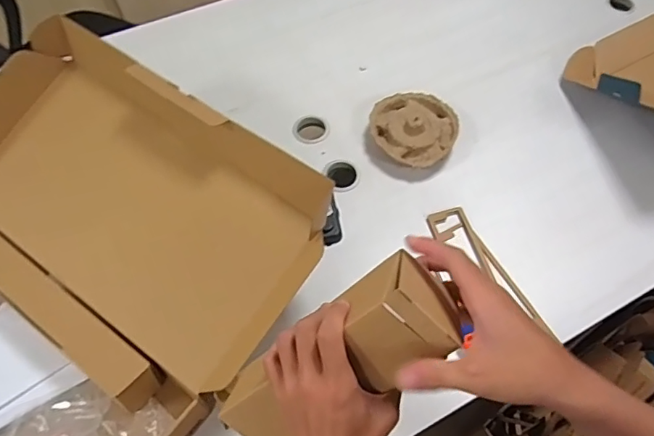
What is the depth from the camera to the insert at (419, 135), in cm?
96.7
